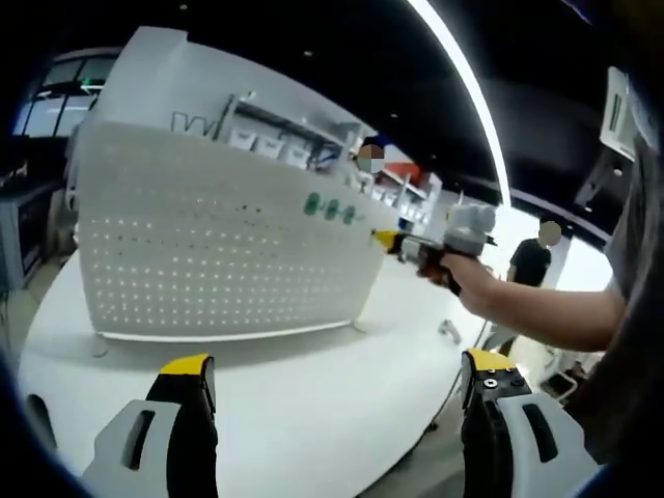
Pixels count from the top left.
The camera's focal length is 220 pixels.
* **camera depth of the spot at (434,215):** 205 in
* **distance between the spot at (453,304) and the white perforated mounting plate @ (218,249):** 53 in
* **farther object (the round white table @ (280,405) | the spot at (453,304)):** The spot at (453,304)
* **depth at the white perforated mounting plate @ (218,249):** 13 in
